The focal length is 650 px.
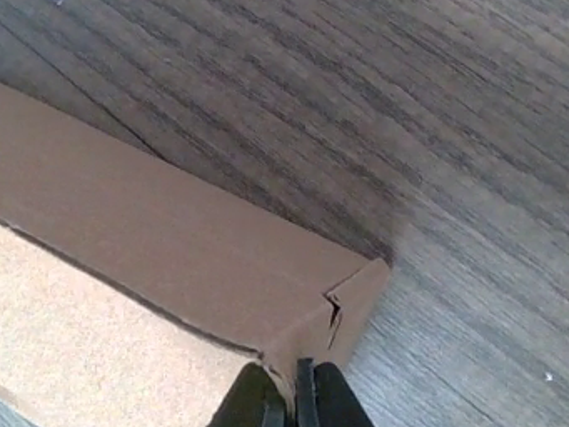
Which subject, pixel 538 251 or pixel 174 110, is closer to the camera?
pixel 538 251

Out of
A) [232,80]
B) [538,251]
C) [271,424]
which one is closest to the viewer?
[271,424]

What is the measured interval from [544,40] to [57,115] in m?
0.168

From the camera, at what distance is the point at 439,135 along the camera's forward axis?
0.208 m

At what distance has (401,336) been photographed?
21.4 cm

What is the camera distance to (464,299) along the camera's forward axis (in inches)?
8.20

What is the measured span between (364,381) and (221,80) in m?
0.112

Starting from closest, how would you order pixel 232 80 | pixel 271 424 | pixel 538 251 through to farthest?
pixel 271 424
pixel 538 251
pixel 232 80

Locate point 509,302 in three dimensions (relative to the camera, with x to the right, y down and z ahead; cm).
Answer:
(7.0, 2.8, 20.5)

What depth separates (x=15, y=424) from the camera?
9.85 inches

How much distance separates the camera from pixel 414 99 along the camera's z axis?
20.9cm

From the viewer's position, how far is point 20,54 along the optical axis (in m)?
0.243

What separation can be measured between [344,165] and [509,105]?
5.5 cm

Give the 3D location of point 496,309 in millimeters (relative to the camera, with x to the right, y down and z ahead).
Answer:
(66, 30, 206)

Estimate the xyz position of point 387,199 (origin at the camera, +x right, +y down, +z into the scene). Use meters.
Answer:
(0.034, -0.005, 0.213)

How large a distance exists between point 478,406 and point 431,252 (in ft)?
0.164

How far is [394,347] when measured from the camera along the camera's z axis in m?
0.215

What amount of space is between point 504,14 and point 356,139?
0.201ft

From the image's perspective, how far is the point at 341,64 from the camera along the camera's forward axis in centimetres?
21.4

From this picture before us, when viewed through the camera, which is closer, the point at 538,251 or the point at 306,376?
the point at 306,376

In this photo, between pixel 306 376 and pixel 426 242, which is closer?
pixel 306 376

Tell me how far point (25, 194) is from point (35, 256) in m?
0.025

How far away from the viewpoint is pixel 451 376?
21.1 cm
